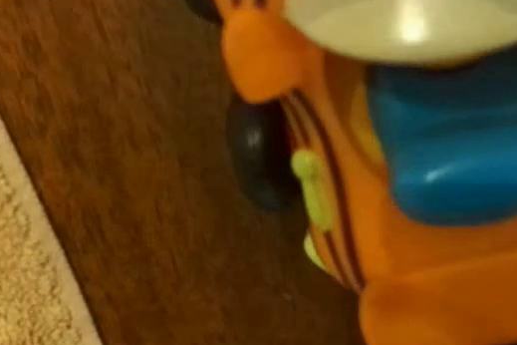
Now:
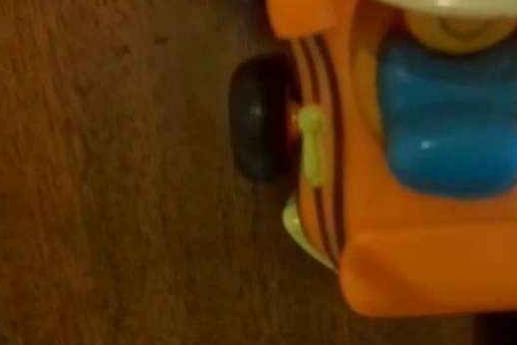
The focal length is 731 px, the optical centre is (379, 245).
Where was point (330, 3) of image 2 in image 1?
moved
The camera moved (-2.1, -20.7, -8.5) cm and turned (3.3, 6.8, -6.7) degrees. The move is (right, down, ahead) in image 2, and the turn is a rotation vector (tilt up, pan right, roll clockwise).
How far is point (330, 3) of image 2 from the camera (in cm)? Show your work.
Match in image 1: it moved, so can't triangulate
Depth ≈ 11.5 cm
